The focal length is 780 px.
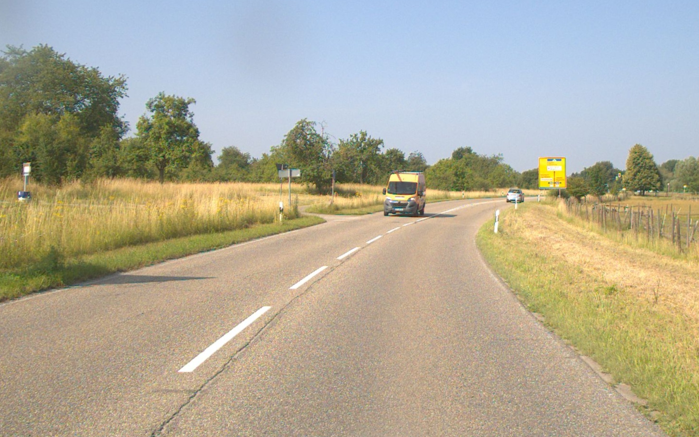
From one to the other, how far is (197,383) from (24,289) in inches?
252

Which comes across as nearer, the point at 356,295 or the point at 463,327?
the point at 463,327

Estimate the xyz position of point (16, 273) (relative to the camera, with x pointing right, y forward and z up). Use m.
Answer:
(-5.31, 12.77, -0.83)

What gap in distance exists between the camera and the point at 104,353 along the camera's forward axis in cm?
751

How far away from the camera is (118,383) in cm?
631

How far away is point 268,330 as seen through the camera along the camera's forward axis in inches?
342

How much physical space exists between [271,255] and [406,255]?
346cm

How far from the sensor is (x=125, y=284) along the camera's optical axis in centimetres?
1310

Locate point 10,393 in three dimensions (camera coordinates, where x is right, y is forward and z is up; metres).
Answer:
(-2.53, 6.01, -1.25)

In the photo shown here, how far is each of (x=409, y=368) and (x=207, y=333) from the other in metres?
2.62

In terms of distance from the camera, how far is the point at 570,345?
26.4 ft

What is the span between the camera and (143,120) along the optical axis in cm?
6706

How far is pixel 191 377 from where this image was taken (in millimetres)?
6520

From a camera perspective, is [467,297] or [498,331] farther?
[467,297]

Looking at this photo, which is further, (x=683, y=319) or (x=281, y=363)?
(x=683, y=319)

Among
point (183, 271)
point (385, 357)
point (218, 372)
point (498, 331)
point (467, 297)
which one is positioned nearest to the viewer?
point (218, 372)

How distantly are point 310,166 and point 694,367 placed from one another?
7100cm

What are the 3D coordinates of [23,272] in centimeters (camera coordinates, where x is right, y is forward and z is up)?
(-530, 1300, -84)

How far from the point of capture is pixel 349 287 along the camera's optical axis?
42.2 feet

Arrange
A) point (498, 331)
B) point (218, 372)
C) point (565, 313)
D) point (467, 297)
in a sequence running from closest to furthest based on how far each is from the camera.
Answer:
1. point (218, 372)
2. point (498, 331)
3. point (565, 313)
4. point (467, 297)

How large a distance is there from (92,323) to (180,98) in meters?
60.6

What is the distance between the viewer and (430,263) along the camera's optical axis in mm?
17718

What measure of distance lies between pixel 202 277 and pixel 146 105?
54.8m
